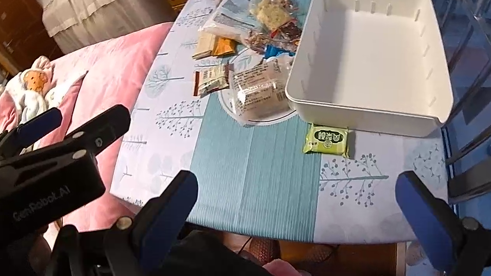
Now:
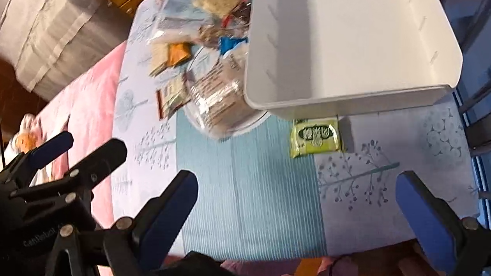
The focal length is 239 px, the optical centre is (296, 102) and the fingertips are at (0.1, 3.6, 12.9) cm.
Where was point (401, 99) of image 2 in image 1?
[399, 124]
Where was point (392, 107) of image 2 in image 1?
[392, 131]
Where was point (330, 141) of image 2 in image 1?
[338, 145]
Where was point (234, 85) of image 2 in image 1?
[272, 83]
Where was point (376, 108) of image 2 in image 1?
[379, 129]
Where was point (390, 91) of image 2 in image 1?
[392, 112]
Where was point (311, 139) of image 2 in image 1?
[323, 140]
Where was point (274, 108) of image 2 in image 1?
[305, 104]
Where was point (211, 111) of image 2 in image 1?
[247, 98]
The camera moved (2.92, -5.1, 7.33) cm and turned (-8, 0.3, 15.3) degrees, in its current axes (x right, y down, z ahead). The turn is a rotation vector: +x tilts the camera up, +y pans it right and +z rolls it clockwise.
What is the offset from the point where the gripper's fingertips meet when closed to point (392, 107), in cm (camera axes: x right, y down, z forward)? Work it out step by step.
Match in image 1: (392, 131)
Lens distortion: small
With the camera's turn undone = (392, 131) rotated by (8, -0.3, -15.3) degrees = (390, 72)
Parallax in y = 72 - 107 = -35 px
Pixels from centre = 72 - 102 = -30 px
Depth = (focal length * move down - pixels from centre * move ahead) / parallax = (239 * (-5.1) - (-30) * 7.33) / (-35) = (-1218.9 - (-219.9)) / (-35) = -999 / (-35) = 28.5 cm
Right of the camera ~ 12.3 cm
Down from the camera ~ 0.6 cm
Offset = (right, down, depth) - fingertips = (12.3, 0.6, 28.5) - (0.1, 3.6, 12.9) = (12.2, -3.0, 15.6) cm
Between the fingers? no
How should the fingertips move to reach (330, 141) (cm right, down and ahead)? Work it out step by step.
Match in image 1: (338, 145)
Lens distortion: small
With the camera's turn undone = (338, 145) rotated by (8, -0.3, -15.3) degrees = (342, 99)
Parallax in y = 99 - 141 = -42 px
Pixels from centre = 99 - 102 = -3 px
Depth = (focal length * move down - pixels from centre * move ahead) / parallax = (239 * (-5.1) - (-3) * 7.33) / (-42) = (-1218.9 - (-21.99)) / (-42) = -1196.91 / (-42) = 28.5 cm
Right of the camera = (x - centre x) * depth / focal length = (330 - 296) * 28.5 / 239 = 4.1 cm
Down from the camera = (y - centre y) * depth / focal length = (141 - 102) * 28.5 / 239 = 4.7 cm
Offset = (right, down, depth) - fingertips = (4.1, 4.7, 28.5) - (0.1, 3.6, 12.9) = (4.0, 1.1, 15.6) cm
Between the fingers? no
